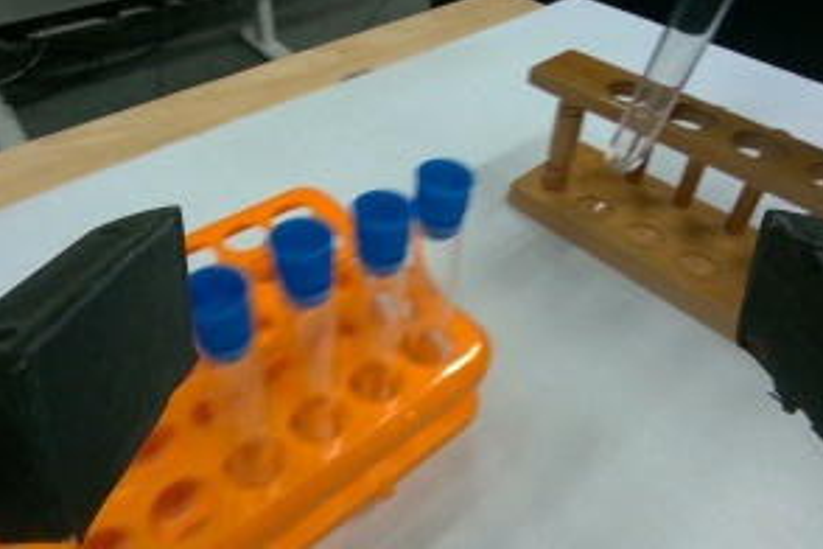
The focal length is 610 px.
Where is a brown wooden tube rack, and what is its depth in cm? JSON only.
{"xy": [673, 242], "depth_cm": 30.4}
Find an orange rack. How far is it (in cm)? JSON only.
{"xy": [180, 505], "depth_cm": 17.1}
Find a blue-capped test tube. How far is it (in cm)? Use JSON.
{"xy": [225, 331], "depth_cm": 13.0}
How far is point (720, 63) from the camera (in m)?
0.50
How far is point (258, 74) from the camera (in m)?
0.50
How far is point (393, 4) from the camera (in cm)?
216.8
